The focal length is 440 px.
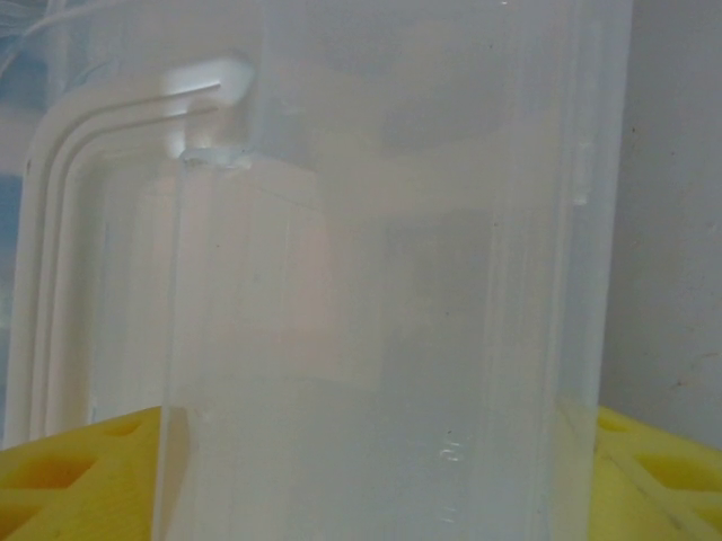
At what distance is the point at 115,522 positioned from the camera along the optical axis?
64mm

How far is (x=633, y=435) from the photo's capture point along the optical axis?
0.08m

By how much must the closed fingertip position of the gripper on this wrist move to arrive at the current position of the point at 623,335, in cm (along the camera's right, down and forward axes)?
(8.0, -1.4, 4.2)

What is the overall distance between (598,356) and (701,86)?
8.4 cm

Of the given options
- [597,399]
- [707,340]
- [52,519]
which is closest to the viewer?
[52,519]

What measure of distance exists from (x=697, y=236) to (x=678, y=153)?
0.02m

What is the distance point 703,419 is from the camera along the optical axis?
117 millimetres

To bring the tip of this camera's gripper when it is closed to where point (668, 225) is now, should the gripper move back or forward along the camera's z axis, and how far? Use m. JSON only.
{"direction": "forward", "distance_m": 0.032}

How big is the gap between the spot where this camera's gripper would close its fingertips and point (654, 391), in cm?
9.0

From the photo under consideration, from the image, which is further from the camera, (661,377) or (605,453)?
(661,377)

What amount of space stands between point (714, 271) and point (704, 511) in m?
0.08

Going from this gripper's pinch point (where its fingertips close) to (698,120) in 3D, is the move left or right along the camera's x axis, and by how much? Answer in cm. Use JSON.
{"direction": "right", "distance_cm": 9.3}

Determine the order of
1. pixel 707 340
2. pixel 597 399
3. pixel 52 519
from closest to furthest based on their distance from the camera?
pixel 52 519 < pixel 707 340 < pixel 597 399

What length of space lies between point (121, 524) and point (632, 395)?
0.443 ft

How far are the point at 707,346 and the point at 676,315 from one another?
11 mm

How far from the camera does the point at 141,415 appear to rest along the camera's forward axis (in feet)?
0.28

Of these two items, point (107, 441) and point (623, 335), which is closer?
point (107, 441)

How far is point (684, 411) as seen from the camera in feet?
0.39

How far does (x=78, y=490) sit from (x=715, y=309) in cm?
14.6

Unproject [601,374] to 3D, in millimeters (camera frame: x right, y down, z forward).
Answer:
(78, 34, 141)

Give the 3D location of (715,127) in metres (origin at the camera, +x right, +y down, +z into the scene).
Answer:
(0.097, -0.039, 0.119)

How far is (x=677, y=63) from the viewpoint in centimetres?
12.7

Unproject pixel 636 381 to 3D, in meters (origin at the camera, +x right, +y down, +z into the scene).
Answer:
(0.083, 0.033, 0.131)

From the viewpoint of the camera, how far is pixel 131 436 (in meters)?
0.08

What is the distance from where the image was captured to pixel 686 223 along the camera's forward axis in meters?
0.12

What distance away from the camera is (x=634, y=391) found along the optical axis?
0.432 ft

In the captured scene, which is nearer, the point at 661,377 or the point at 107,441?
the point at 107,441
